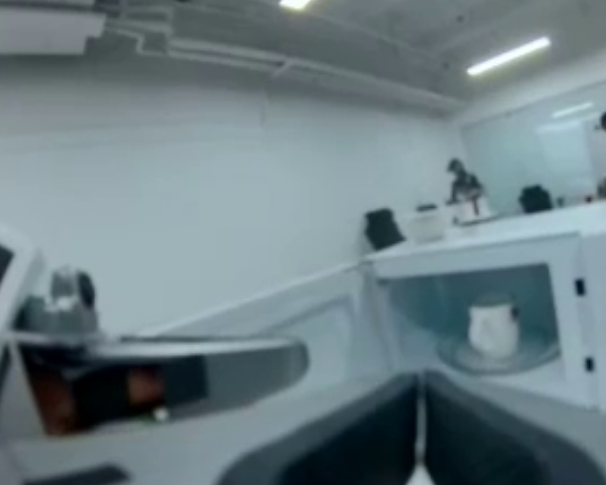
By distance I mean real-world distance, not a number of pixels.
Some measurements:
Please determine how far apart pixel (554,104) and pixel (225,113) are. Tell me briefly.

approx 4.68 m

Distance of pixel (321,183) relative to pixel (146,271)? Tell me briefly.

approx 2.01 m

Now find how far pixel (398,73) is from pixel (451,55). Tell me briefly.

I get 1.25 m.

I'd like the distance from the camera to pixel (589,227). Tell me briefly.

Approximately 0.27 m.

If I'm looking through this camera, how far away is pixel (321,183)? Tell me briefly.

I'd say 3.81 m.

